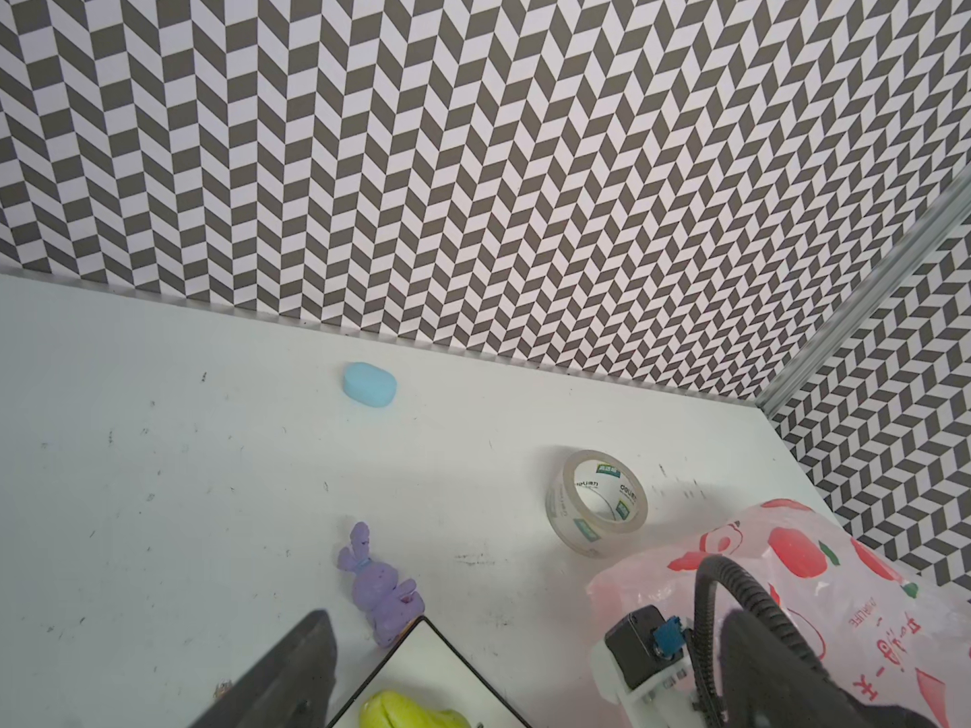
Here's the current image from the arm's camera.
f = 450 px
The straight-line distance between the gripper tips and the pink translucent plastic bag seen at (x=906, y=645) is 426 millimeters.
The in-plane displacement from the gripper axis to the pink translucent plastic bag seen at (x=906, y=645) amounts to 307 millimeters to the right and 246 millimeters down.
